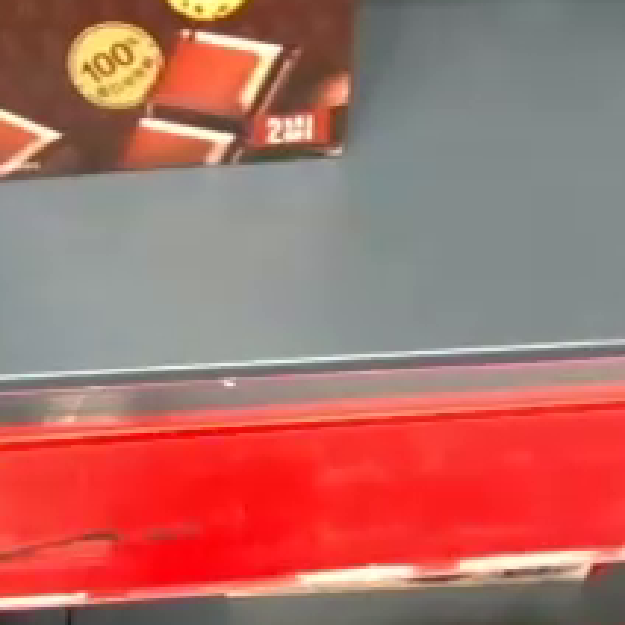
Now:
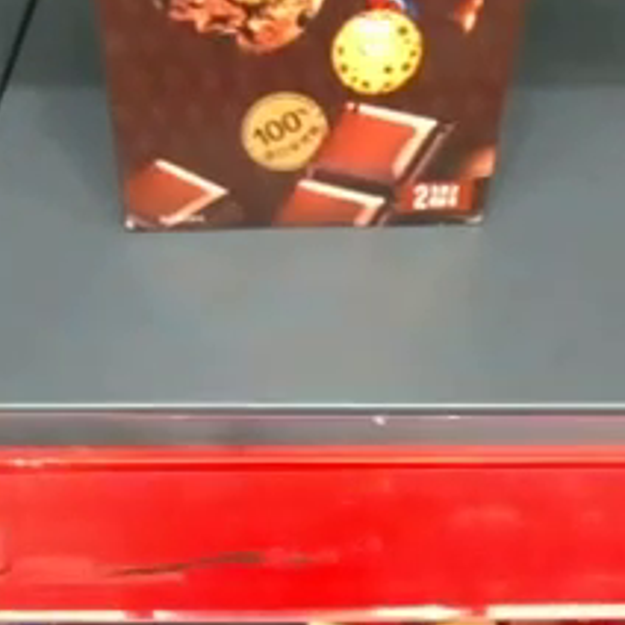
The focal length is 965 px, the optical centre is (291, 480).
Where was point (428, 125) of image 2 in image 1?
[273, 51]
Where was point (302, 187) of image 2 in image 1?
[143, 125]
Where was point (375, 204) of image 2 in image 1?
[226, 141]
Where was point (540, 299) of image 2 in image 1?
[405, 236]
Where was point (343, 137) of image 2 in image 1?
[181, 68]
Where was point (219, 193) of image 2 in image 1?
[52, 136]
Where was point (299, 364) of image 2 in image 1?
[146, 322]
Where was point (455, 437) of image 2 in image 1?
[316, 393]
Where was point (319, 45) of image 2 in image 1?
out of view
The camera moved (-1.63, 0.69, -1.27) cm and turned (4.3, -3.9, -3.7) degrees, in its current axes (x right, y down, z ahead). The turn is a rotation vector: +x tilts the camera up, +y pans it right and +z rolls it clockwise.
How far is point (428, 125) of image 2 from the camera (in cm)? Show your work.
Match in image 1: (273, 51)
Lens distortion: small
With the camera's turn undone = (273, 51) rotated by (-4.3, 3.9, 3.7) degrees = (363, 136)
Disparity in x = 363 − 428 = -65 px
Pixels from centre = 363 − 291 = 72 px
Depth = (focal length × move right − pixels from centre × move ahead) ÷ disparity = (965 × (-1.63) − 72 × (-1.27)) ÷ (-65) = (-1572.95 − (-91.44)) ÷ (-65) = -1481.51 ÷ (-65) = 22.8 cm
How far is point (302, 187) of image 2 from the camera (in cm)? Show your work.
Match in image 1: (143, 125)
Lens distortion: small
With the camera's turn undone = (143, 125) rotated by (-4.3, 3.9, 3.7) degrees = (233, 201)
Disparity in x = 233 − 302 = -69 px
Pixels from centre = 233 − 291 = -58 px
Depth = (focal length × move right − pixels from centre × move ahead) ÷ disparity = (965 × (-1.63) − (-58) × (-1.27)) ÷ (-69) = (-1572.95 − 73.66) ÷ (-69) = -1646.61 ÷ (-69) = 23.9 cm
